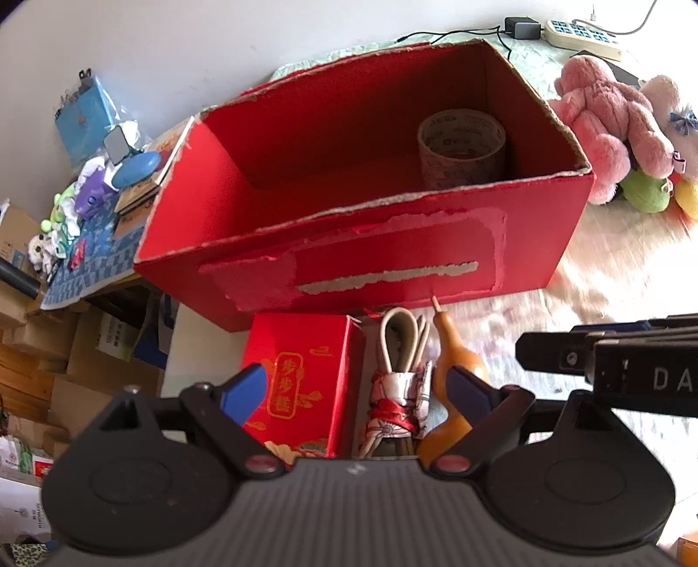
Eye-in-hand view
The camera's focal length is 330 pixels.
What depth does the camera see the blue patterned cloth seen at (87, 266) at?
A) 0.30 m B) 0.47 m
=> B)
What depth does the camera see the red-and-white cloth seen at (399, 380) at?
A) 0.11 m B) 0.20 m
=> B)
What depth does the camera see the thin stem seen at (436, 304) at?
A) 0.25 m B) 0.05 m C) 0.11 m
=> A)
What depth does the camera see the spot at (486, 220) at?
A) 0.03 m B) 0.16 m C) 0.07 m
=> B)
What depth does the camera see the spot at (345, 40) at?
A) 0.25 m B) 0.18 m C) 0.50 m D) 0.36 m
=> C)
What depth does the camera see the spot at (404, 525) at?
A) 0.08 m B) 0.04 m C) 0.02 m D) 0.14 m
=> B)
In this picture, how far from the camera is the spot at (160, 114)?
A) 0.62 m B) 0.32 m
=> A)
